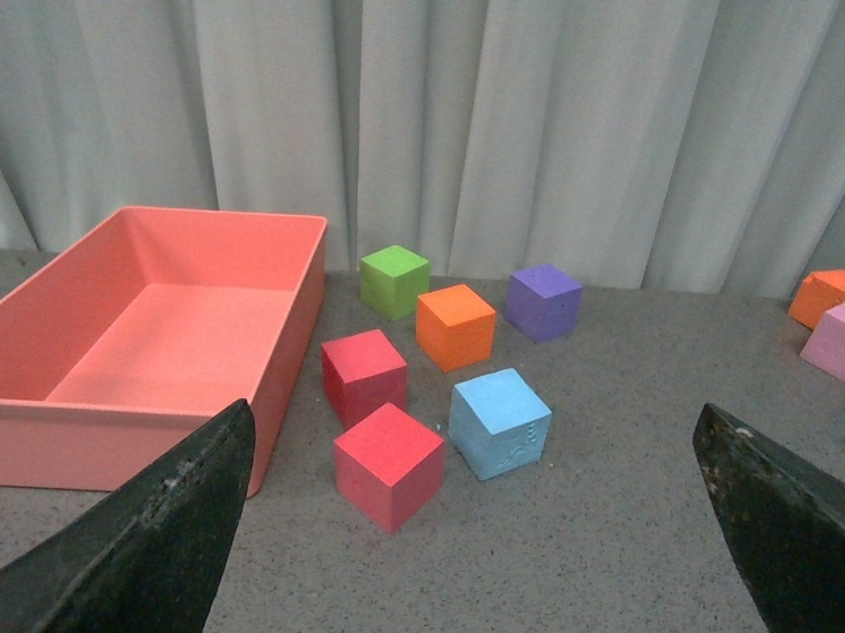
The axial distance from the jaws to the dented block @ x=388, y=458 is 0.20 m.
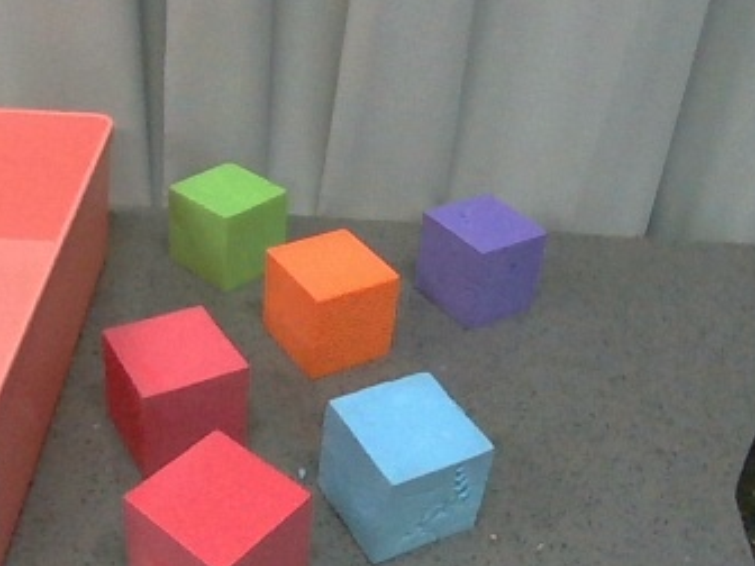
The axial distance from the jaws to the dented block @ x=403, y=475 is 0.23 m.
